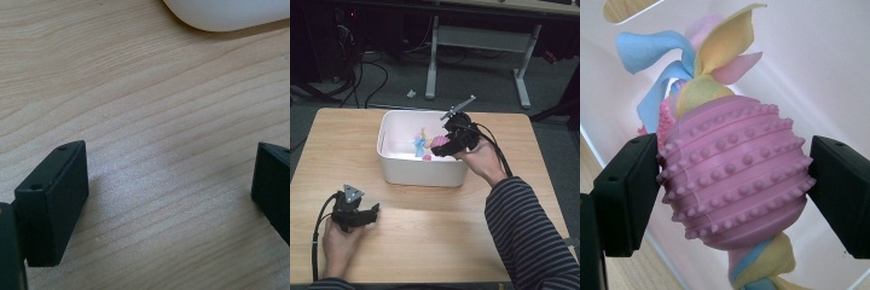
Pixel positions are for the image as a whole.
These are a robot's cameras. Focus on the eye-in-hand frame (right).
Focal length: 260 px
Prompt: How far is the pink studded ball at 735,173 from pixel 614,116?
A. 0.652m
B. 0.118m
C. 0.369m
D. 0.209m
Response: D. 0.209m

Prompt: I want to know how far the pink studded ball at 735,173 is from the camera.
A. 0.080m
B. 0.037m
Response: A. 0.080m

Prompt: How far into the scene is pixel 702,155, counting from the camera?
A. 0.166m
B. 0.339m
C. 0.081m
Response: C. 0.081m

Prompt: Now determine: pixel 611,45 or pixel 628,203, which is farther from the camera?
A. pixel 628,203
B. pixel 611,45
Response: B. pixel 611,45

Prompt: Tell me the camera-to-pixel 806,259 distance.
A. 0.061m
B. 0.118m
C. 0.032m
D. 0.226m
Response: D. 0.226m

